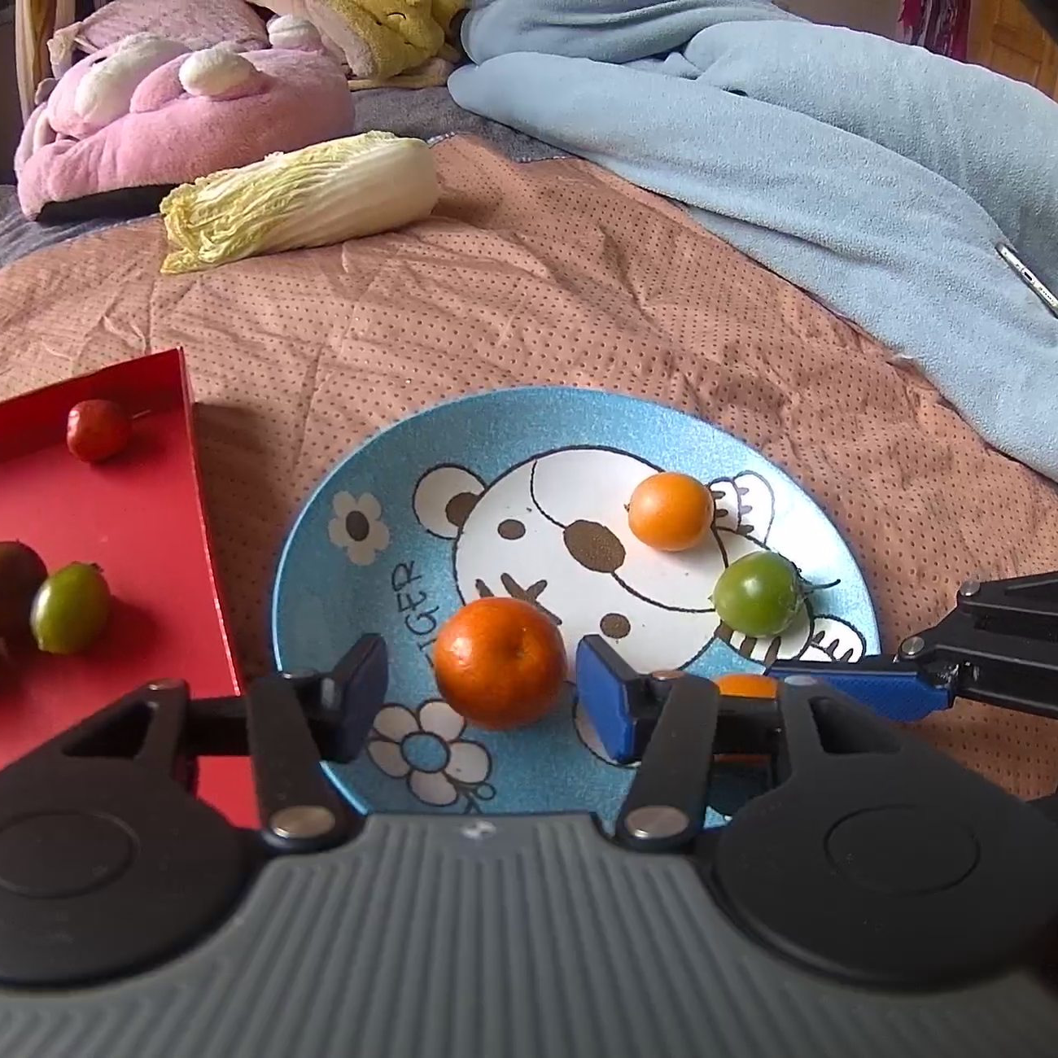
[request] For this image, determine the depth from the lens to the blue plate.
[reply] 7.9 inches
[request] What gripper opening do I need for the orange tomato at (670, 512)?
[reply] 1.3 inches
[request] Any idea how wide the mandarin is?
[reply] 1.4 inches
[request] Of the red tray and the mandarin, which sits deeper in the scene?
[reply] the red tray
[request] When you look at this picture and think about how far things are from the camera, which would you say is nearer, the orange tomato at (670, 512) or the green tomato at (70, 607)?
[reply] the green tomato
